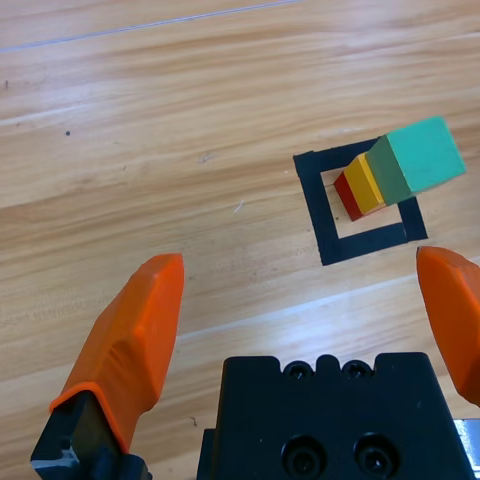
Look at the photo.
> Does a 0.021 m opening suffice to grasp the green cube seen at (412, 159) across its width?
nope
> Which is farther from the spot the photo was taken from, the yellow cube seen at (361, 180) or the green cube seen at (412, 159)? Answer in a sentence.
In terms of distance to the camera, between the yellow cube seen at (361, 180) and the green cube seen at (412, 159) the larger belongs to the yellow cube.
